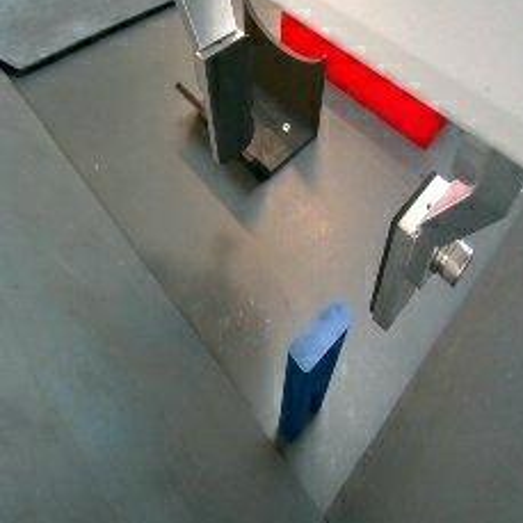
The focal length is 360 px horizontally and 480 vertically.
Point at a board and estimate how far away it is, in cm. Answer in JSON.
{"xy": [366, 85], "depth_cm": 43.0}
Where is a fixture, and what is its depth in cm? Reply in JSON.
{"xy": [266, 113], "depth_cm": 41.6}
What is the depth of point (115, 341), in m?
0.228
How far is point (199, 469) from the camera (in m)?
0.201
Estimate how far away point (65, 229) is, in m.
0.275
